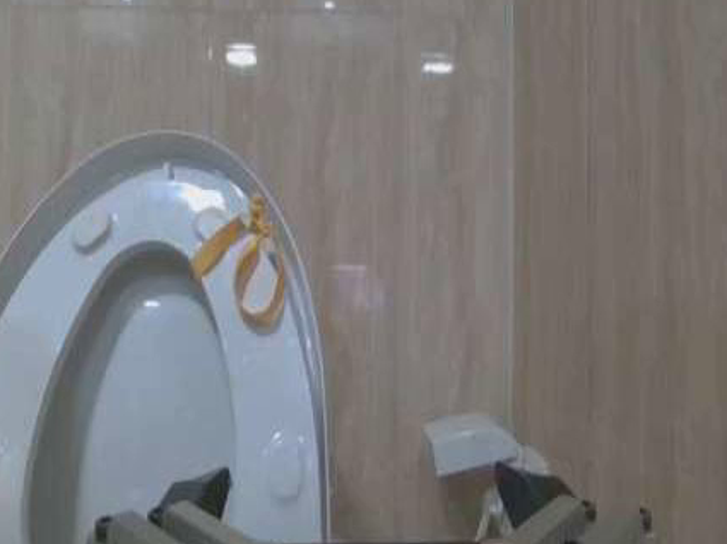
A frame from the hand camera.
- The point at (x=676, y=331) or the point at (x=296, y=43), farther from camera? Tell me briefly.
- the point at (x=296, y=43)
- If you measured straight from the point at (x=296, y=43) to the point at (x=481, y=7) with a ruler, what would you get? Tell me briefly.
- About 11.8 inches.
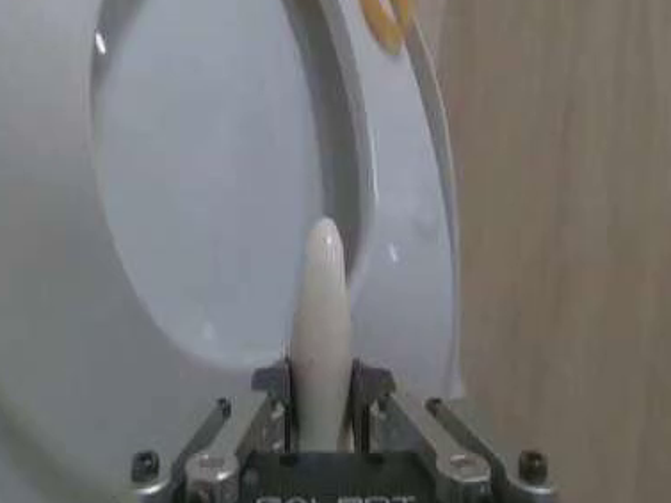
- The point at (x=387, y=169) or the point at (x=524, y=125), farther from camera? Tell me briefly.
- the point at (x=524, y=125)
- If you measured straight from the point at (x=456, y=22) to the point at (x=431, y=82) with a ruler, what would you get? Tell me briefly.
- About 21.2 inches.
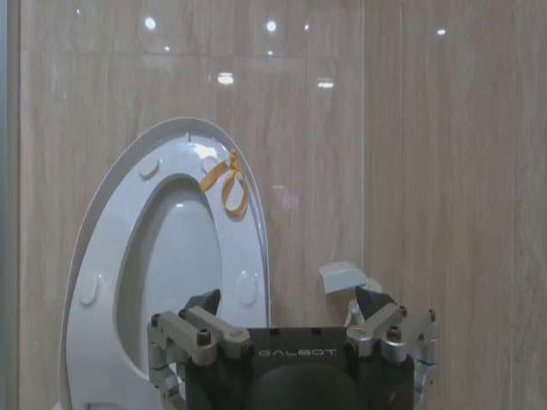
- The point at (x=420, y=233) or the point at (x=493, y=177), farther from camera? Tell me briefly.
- the point at (x=420, y=233)
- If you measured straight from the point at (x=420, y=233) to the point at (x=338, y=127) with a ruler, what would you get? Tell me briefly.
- About 16.3 inches.
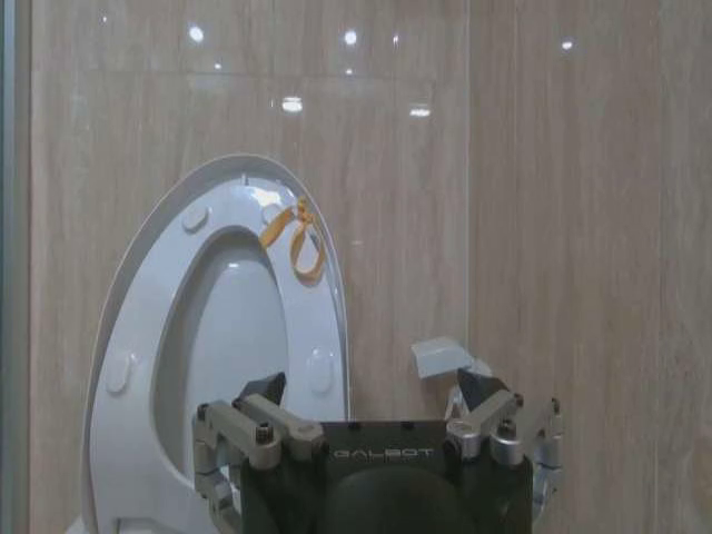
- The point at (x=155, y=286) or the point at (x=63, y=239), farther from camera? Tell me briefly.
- the point at (x=63, y=239)
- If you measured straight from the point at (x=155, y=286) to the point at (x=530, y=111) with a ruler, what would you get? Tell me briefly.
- About 25.0 inches.
